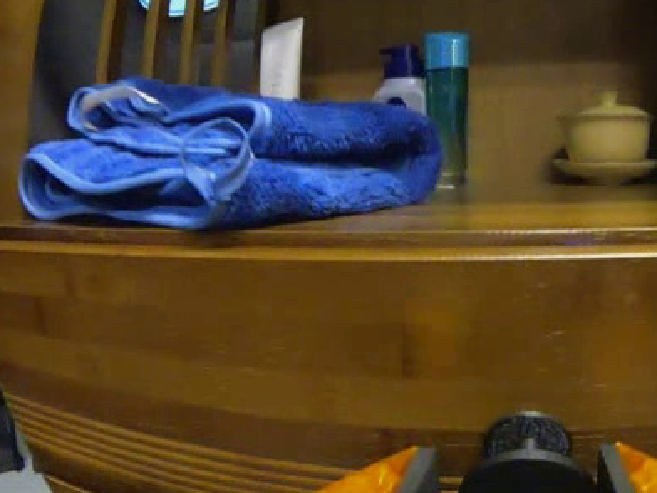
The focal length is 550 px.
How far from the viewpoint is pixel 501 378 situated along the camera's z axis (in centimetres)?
16.1

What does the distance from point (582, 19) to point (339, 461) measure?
0.47 m

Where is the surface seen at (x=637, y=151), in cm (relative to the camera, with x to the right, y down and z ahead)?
(22.9, -8.4, 36.0)

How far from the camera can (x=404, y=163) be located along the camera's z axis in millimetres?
291

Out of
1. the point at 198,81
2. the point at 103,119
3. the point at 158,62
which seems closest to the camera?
the point at 103,119

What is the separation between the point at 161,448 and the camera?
8.30 inches

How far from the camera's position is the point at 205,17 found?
43.1cm

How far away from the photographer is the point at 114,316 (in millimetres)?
203

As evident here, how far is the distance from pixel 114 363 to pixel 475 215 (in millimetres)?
163

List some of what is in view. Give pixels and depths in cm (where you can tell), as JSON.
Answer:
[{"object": "dark round knob", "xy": [525, 478], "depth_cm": 12.1}, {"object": "closed drawer", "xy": [513, 347], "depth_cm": 15.9}, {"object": "countertop", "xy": [647, 217]}, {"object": "folded blue towel", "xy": [228, 153]}, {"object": "small lidded pot", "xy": [607, 133], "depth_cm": 35.9}]

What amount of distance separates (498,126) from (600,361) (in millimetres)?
374

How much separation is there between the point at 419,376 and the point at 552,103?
38.9 centimetres

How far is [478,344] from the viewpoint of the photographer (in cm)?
16.2

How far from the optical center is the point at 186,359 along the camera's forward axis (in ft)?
0.64

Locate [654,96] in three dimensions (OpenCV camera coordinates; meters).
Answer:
(0.288, -0.161, 0.418)

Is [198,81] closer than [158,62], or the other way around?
[158,62]

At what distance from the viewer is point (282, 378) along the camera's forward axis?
18.4cm

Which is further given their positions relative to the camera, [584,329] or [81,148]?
[81,148]
